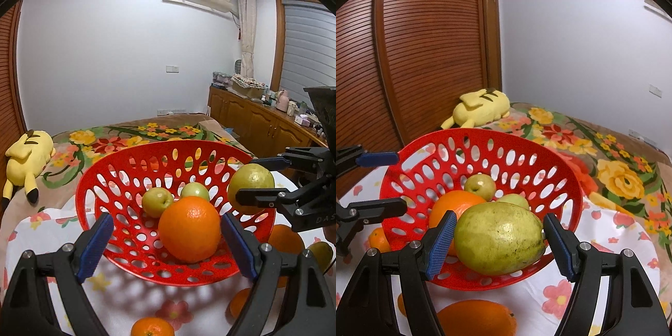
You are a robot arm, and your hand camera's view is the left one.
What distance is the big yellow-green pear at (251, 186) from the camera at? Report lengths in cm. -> roughly 14.5 cm
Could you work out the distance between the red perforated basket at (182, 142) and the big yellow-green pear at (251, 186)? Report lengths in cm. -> roughly 15.9 cm
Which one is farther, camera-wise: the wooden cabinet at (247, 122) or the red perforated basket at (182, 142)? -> the wooden cabinet
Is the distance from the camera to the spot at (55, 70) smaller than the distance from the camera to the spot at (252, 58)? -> yes
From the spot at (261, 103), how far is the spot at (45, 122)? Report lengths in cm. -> roughly 254.9 cm
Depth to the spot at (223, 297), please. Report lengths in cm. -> roughly 14.7 cm
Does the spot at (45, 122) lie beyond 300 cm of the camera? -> no
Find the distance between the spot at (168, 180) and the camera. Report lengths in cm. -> roughly 29.6 cm
